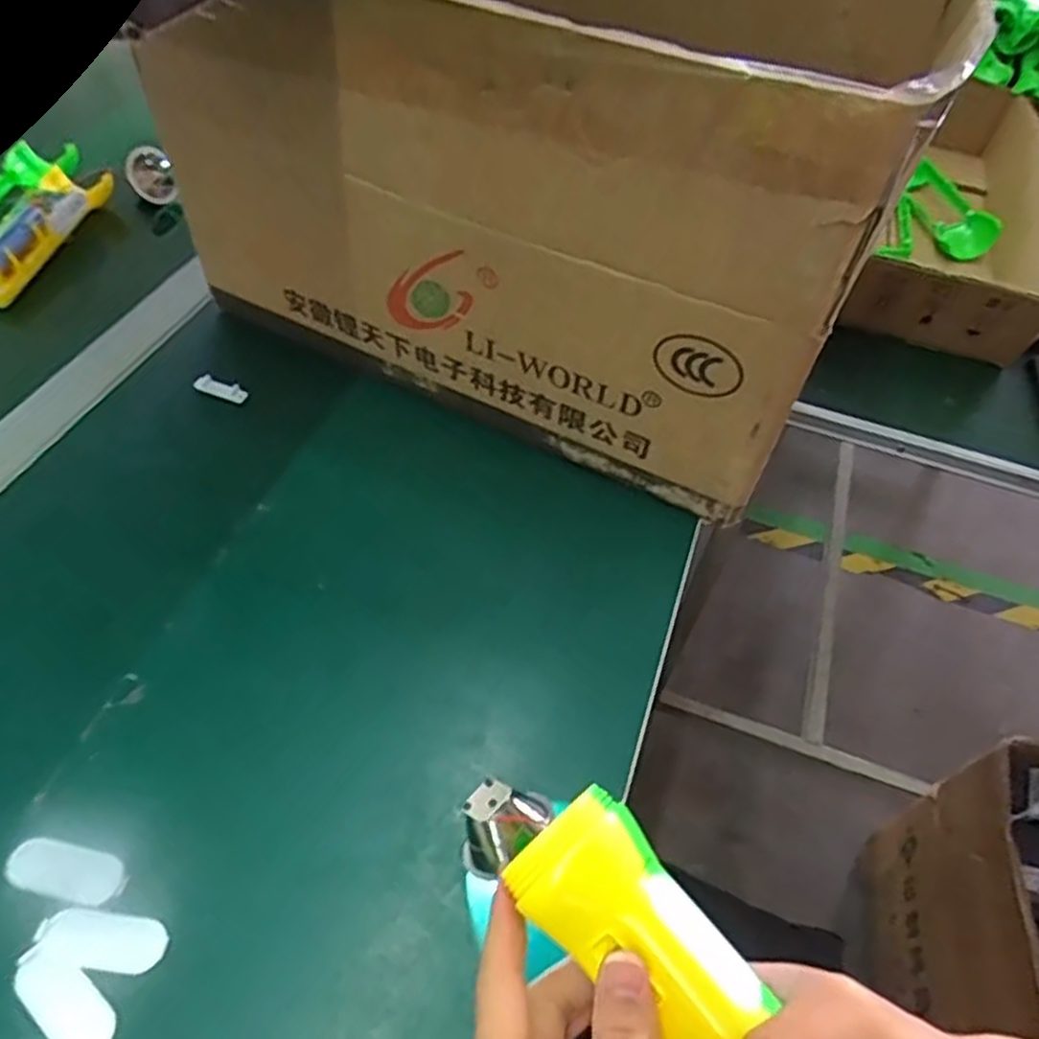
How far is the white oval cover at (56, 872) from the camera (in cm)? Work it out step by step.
Edges: (8, 857), (123, 886)
Real size ≈ 5.1 cm
Size in pixels = √((123 − 8)² + (886 − 857)²) = 119 px
Focal length ≈ 740 px
Distance from the camera = focal length × real size / size in pixels = 740 × 5.1 / 119 = 31.7 cm
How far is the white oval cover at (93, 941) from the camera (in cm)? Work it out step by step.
Edges: (36, 932), (166, 950)
Real size ≈ 5.3 cm
Size in pixels = √((166 − 36)² + (950 − 932)²) = 131 px
Distance from the camera = focal length × real size / size in pixels = 740 × 5.3 / 131 = 29.9 cm
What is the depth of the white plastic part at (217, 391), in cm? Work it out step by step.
Edges: (195, 380), (247, 398)
Real size ≈ 3.8 cm
Size in pixels = √((247 − 195)² + (398 − 380)²) = 55 px
Distance from the camera = focal length × real size / size in pixels = 740 × 3.8 / 55 = 51.1 cm
